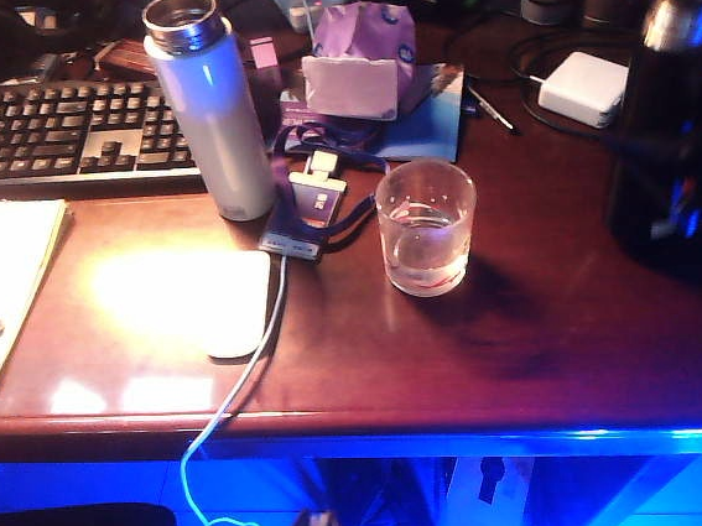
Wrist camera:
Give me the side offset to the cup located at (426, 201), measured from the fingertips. Right by 5.3 centimetres
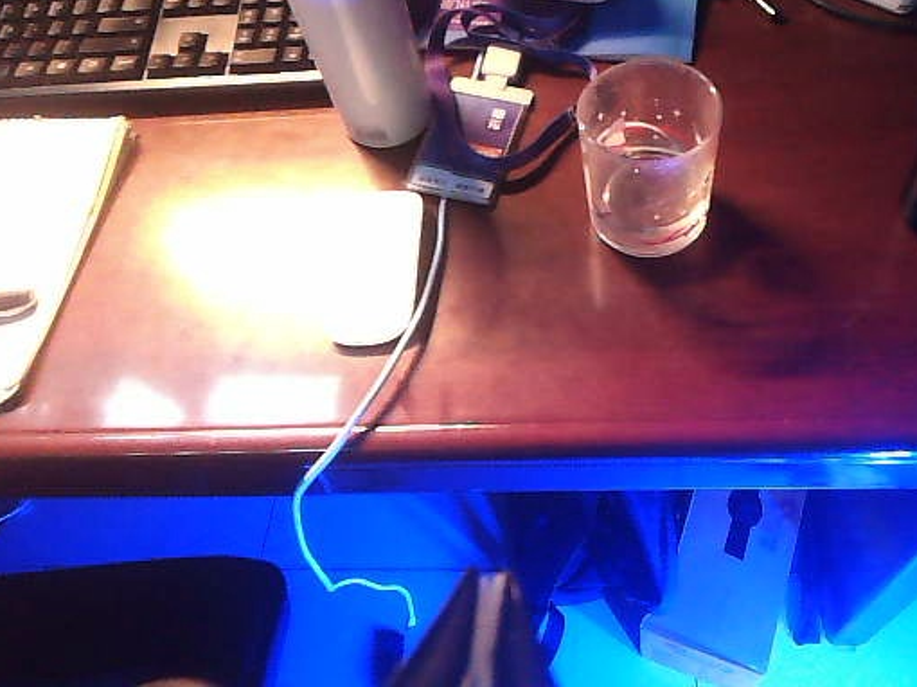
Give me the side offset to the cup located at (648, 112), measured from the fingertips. Right by 5.2 centimetres
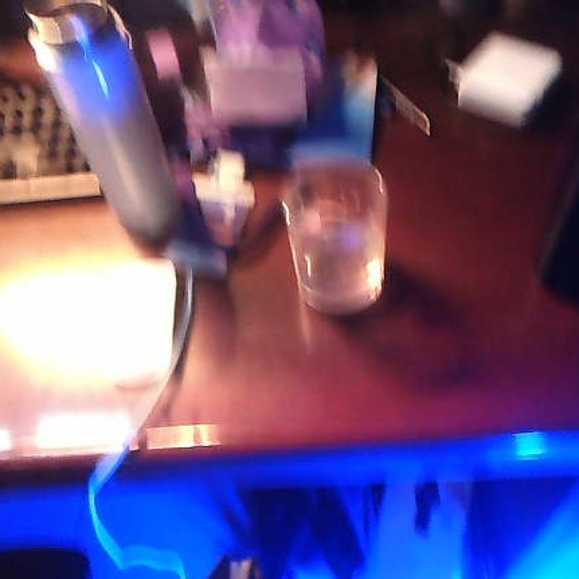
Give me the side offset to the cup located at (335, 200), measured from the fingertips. Right by 3.6 centimetres
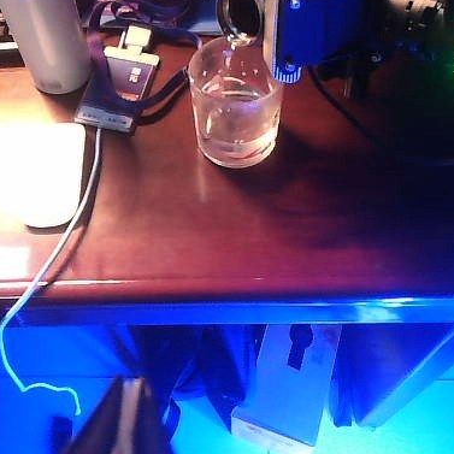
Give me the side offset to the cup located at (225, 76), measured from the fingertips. Right by 4.3 centimetres
